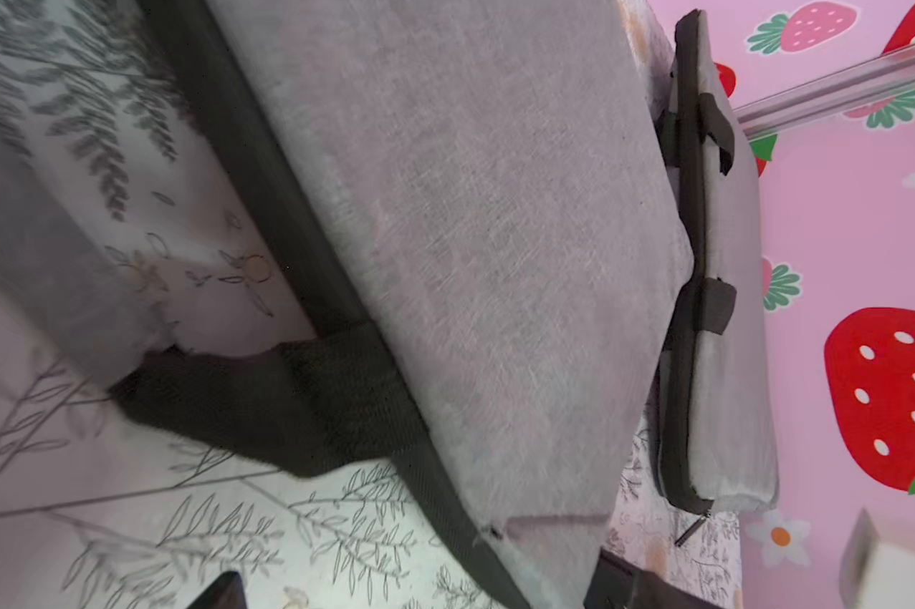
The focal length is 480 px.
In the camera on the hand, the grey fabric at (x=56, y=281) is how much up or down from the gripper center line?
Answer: Up 4.6 cm
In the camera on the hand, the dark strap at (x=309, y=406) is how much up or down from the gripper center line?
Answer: Up 1.8 cm
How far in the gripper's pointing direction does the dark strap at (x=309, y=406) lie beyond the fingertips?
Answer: 3.1 cm
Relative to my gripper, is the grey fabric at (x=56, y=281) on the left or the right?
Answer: Left
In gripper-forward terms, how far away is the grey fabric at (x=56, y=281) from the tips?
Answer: 3.7 cm
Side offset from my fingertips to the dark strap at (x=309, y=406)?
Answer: Left 3.2 cm
